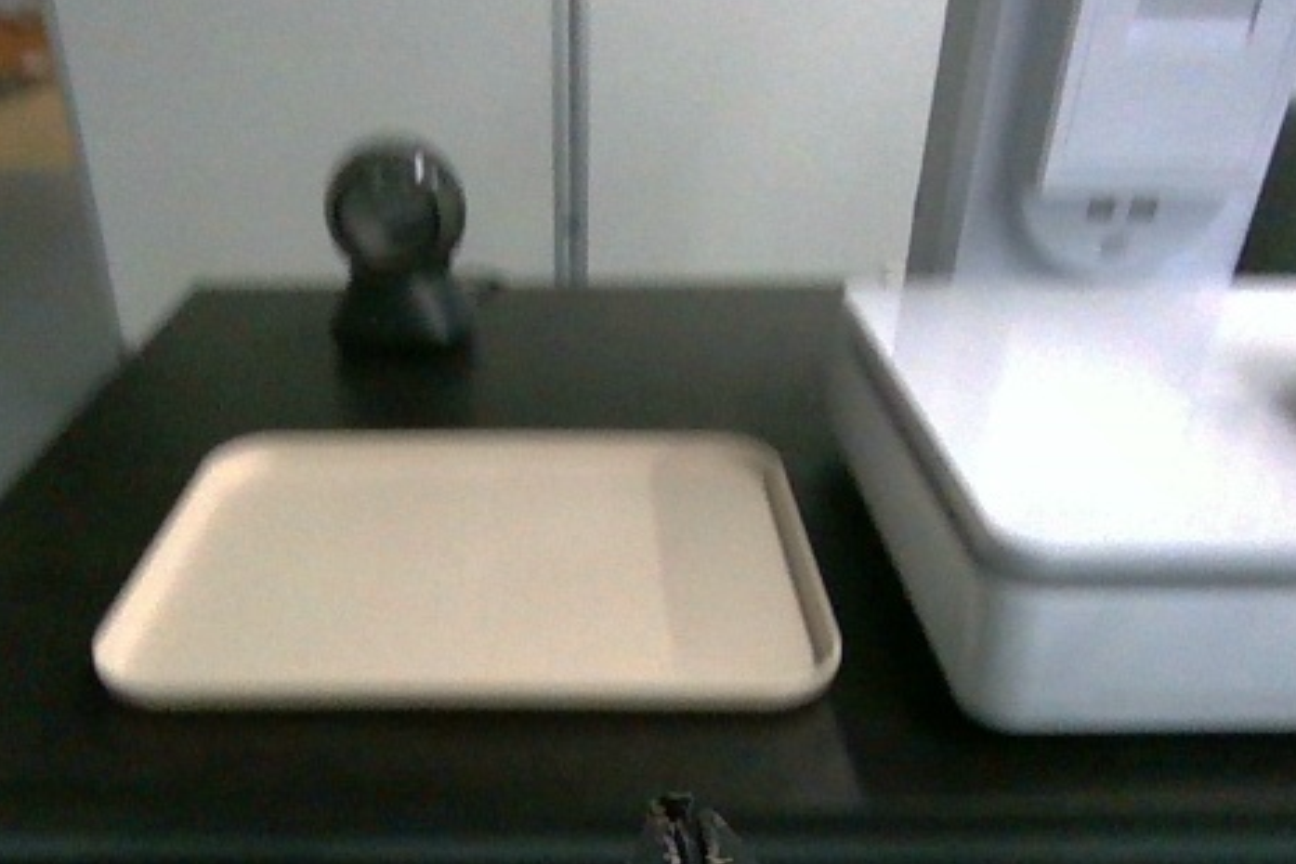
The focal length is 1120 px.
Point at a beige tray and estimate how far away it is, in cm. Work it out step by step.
Pixel: (327, 569)
Edges: (137, 569), (815, 569)
Size in pixels = 815 - 137 = 678 px
Actual size ≈ 30.1 cm
Distance from the camera = focal length * actual size / size in pixels = 1120 * 30.1 / 678 = 49.7 cm
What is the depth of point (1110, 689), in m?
0.387
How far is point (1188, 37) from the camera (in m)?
0.568
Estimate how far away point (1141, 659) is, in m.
0.382
